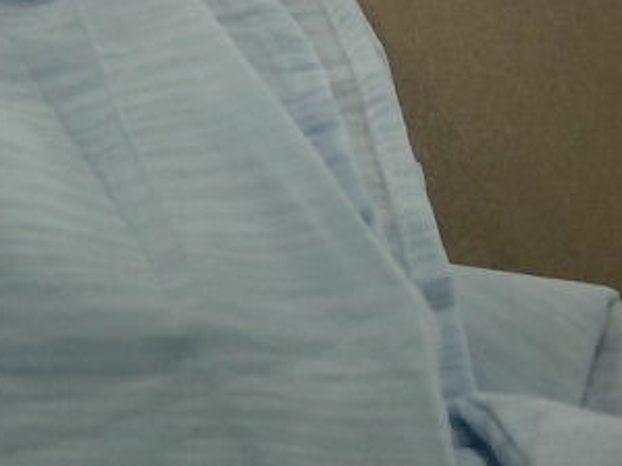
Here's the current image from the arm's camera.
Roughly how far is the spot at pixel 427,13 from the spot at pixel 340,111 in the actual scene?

36 millimeters

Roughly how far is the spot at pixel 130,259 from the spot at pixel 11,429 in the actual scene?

42 millimeters

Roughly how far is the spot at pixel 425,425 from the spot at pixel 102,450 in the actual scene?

63 millimeters

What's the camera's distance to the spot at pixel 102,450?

190 millimeters

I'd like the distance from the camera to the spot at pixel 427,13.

229 millimeters

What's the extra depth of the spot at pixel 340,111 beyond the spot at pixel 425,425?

31 millimeters

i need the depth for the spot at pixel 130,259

205 millimeters

